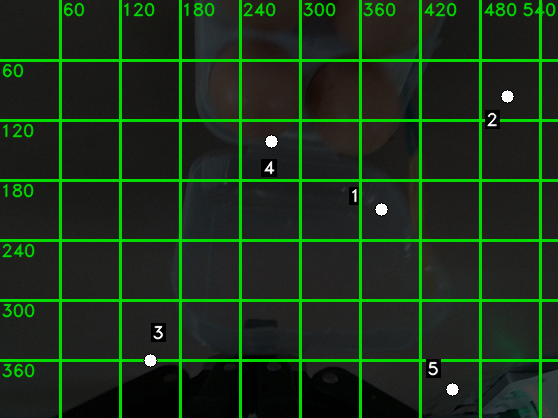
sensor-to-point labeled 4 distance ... 18 cm.
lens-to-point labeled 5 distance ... 61 cm.
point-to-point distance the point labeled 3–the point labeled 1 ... 34 cm.
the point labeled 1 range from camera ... 21 cm.
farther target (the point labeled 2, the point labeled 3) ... The point labeled 3.
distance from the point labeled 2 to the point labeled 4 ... 15 cm.
